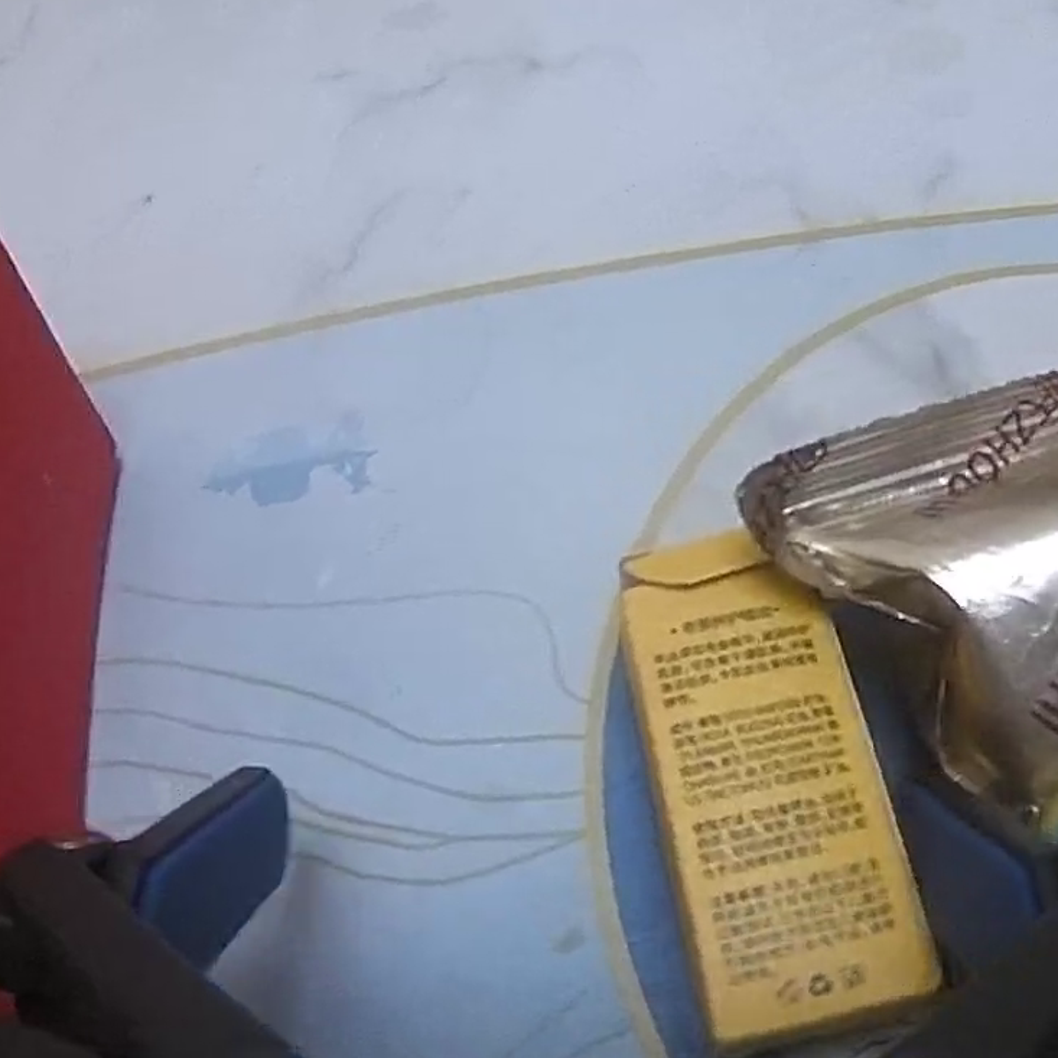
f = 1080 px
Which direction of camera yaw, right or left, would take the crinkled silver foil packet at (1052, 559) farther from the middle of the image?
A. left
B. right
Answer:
A
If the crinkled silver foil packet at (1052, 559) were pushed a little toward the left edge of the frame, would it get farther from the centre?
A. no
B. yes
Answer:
A
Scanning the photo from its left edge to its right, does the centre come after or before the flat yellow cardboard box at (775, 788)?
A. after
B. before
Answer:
B
